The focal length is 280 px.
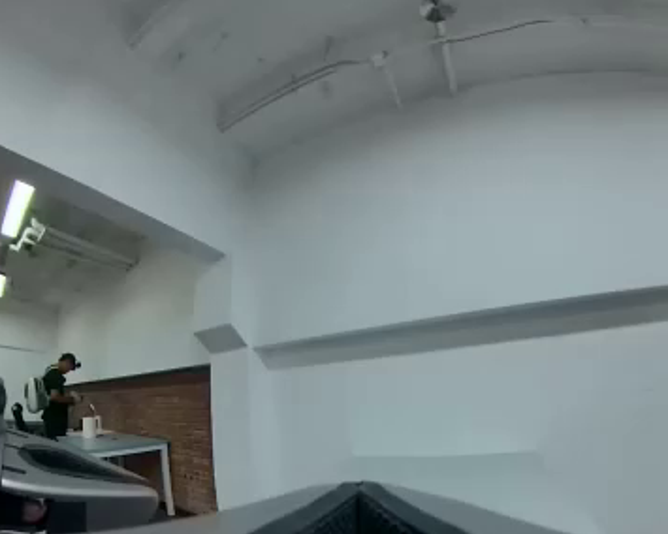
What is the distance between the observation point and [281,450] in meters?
1.710

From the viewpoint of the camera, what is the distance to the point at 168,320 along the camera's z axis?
2.669m

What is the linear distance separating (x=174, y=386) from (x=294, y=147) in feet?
8.458

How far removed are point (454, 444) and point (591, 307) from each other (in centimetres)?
110.1

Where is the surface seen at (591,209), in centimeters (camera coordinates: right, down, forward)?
(142.3, -41.4, 129.7)

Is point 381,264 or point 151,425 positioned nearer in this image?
point 381,264

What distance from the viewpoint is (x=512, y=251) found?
4.651 ft

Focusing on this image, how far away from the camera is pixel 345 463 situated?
1450 mm

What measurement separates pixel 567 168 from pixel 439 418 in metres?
1.692

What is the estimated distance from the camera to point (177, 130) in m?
2.016

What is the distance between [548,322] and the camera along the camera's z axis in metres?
1.302

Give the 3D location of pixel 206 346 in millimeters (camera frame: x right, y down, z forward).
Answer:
(-1018, 589, 2082)

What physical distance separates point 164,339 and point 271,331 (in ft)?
4.869

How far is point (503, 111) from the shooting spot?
1774 millimetres

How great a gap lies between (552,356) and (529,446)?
0.507m

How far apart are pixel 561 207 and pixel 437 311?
94.8 cm

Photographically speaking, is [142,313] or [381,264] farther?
[142,313]

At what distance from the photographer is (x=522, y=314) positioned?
138.3 cm

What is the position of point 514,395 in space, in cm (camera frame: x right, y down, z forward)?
(97.4, 64.3, 123.6)

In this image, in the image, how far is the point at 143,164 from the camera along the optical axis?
1721 mm

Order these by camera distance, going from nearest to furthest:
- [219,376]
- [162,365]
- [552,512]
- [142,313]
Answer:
[552,512] → [219,376] → [162,365] → [142,313]

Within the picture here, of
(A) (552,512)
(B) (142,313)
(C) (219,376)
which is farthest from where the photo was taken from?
(B) (142,313)

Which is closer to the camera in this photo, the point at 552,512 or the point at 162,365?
the point at 552,512
